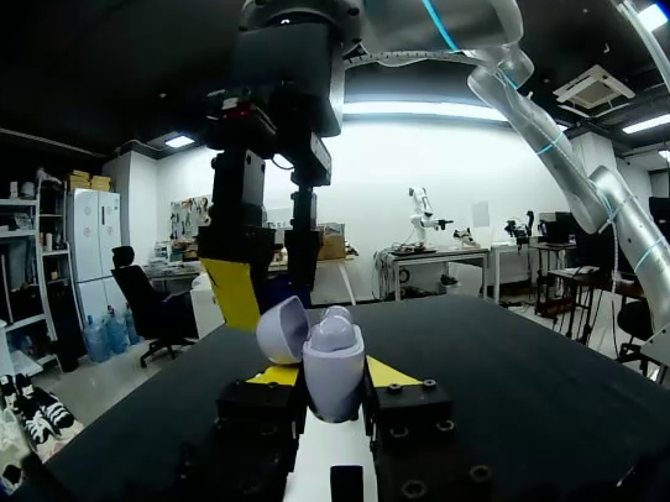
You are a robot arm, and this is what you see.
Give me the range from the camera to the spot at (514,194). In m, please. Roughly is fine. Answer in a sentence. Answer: The distance between the lens and the spot at (514,194) is 3.0 meters.
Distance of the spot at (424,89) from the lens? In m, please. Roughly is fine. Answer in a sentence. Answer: The spot at (424,89) lies at roughly 2.7 meters from the camera.
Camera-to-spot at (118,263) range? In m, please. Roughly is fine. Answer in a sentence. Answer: As far as I can tell, the spot at (118,263) is 1.5 meters from the camera.
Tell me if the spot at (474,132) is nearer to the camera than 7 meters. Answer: Yes
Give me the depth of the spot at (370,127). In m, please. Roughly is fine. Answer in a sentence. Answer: From the lens, the spot at (370,127) is about 3.1 meters away.
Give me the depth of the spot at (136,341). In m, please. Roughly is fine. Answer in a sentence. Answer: From where the picture was taken, the spot at (136,341) is about 2.2 meters away.
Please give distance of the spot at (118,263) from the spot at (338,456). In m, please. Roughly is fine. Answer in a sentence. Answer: A string stretched from the spot at (118,263) to the spot at (338,456) would measure 2.2 meters.
